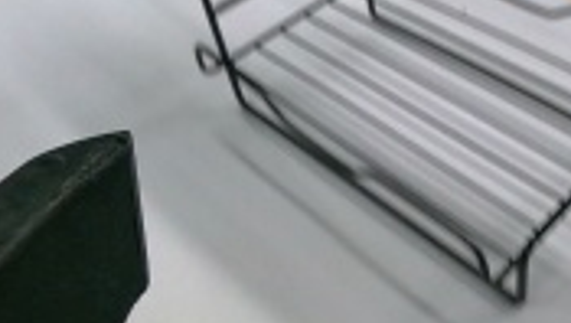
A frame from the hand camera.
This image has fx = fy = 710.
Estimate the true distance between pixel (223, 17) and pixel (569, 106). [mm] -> around 231 mm
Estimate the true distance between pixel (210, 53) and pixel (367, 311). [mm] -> around 202 mm
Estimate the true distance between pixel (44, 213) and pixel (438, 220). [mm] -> around 271 mm
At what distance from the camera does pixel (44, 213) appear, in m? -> around 0.075 m
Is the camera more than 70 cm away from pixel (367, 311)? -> no
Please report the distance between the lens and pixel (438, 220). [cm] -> around 32.7 cm
